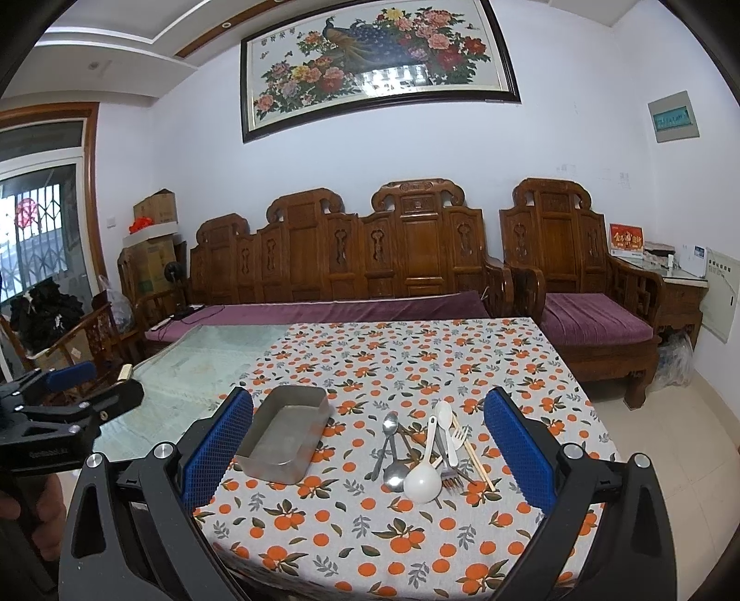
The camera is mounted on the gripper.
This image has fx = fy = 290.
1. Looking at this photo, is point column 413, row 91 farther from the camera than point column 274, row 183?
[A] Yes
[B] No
B
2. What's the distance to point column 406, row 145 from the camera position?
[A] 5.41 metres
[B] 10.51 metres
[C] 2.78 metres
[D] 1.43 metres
D
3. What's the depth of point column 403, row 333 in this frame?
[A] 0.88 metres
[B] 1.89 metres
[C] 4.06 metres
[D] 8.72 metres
A
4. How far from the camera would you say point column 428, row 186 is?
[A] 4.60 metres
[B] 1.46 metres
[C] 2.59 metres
B
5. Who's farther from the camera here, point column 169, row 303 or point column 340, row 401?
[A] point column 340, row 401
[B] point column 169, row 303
B
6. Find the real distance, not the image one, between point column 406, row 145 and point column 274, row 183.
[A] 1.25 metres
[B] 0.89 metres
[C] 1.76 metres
B
